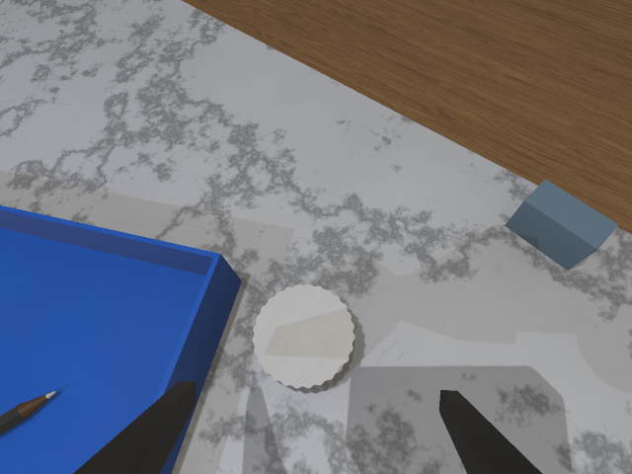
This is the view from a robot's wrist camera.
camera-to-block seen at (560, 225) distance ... 171 mm
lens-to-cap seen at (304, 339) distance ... 152 mm
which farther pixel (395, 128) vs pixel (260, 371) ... pixel (395, 128)
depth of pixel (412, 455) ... 156 mm
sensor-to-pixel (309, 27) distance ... 1438 mm
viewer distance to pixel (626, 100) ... 1148 mm
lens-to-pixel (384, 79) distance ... 1276 mm
